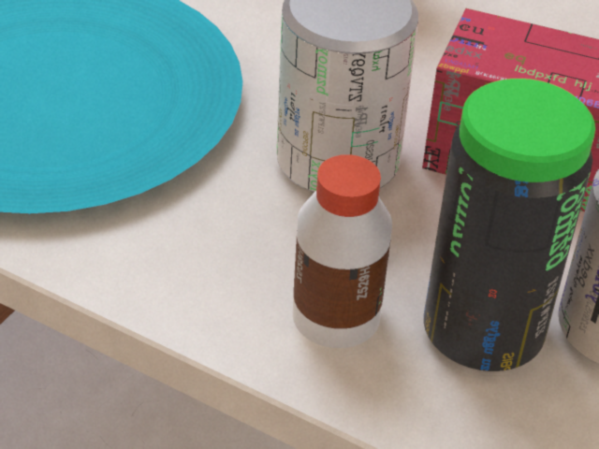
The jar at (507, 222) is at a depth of 555 mm.
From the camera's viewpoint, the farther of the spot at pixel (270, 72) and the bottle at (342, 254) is the spot at pixel (270, 72).
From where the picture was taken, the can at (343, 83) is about 661 mm away.
